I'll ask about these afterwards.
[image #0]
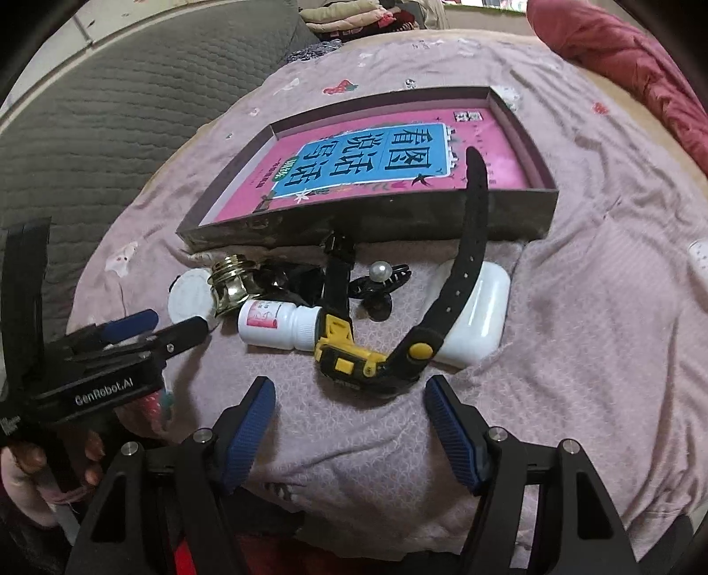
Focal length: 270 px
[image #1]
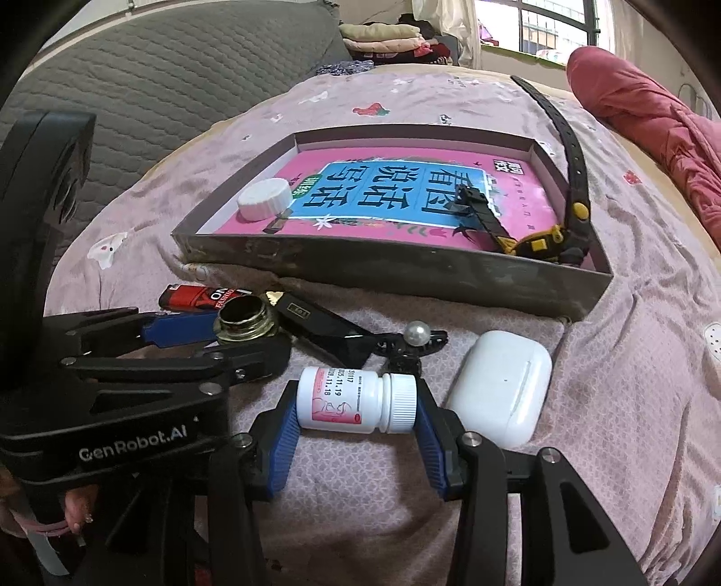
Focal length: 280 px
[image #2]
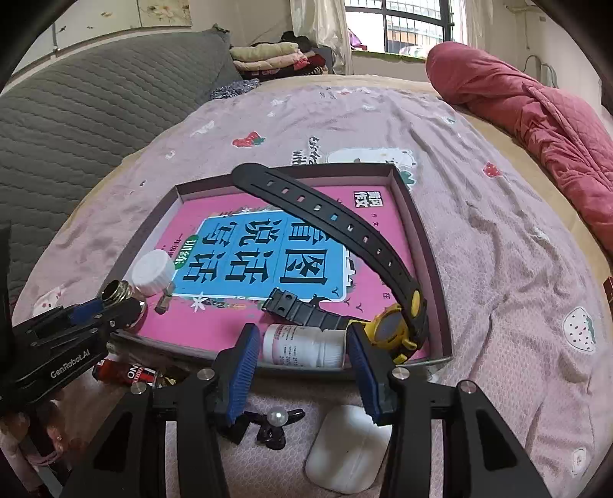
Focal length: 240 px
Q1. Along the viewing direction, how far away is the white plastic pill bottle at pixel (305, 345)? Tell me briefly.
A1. 4.9 inches, roughly.

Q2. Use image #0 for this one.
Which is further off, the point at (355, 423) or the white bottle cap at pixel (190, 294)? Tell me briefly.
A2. the white bottle cap at pixel (190, 294)

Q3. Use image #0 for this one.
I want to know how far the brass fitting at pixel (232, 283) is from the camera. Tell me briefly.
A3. 6.3 inches, roughly.

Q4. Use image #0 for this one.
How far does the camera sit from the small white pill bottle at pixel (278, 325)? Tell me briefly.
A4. Looks like 5.5 inches.

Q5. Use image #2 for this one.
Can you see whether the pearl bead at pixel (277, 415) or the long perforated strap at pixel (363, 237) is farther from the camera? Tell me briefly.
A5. The pearl bead sits farther back.

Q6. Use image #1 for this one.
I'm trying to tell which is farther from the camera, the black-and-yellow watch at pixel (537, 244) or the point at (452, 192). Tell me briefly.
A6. The farther one is the point at (452, 192).

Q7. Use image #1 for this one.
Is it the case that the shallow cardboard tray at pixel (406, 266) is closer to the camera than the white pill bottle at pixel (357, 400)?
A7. no

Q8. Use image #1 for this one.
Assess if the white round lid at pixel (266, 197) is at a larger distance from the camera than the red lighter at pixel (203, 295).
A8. yes

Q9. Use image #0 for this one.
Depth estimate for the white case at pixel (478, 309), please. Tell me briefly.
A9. It's roughly 4.7 inches from the lens.

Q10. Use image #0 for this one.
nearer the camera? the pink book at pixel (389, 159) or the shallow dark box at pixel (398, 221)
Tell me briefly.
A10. The shallow dark box is the nearer one.

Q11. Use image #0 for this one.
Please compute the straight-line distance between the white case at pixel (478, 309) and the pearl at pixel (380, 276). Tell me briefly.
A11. It's about 2.3 inches.

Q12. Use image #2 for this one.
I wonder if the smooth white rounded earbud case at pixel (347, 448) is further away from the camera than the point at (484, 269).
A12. no

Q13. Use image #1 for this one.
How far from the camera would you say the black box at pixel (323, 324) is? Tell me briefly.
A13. About 5.6 inches.

